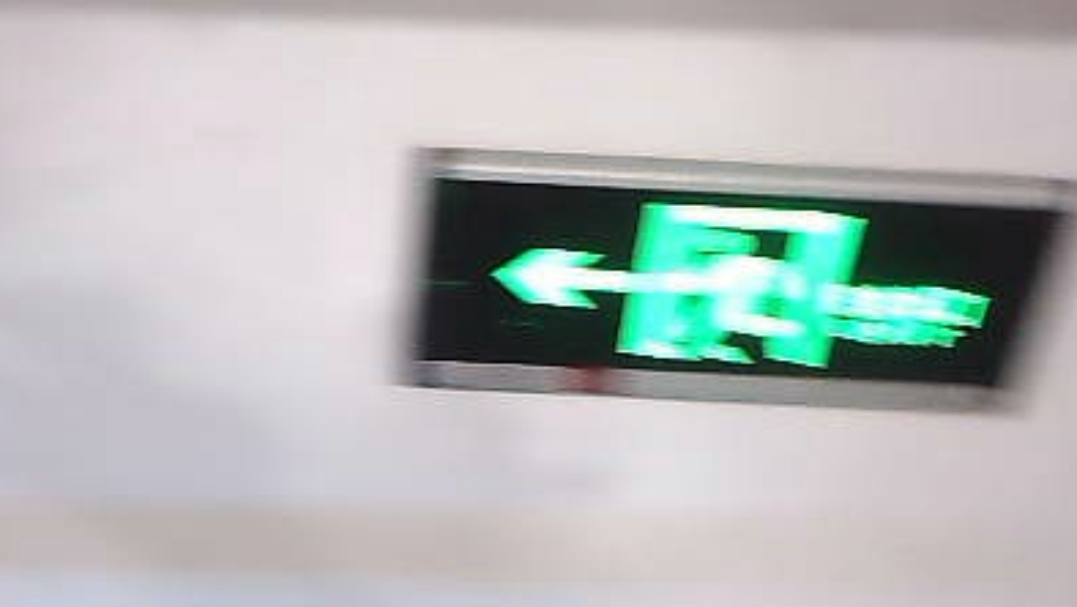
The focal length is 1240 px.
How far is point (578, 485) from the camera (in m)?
0.808
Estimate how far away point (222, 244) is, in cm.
72.3
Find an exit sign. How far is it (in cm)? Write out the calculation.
Location: (580, 274)
Opposite edges: (424, 267), (1038, 296)
Apparent span = √((1038 − 424)² + (296 − 267)²) = 615 px
Physical span ≈ 36.7 cm
Distance = focal length × physical span ÷ apparent span = 1240 × 36.7 ÷ 615 = 74.0 cm
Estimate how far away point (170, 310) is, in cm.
74.2
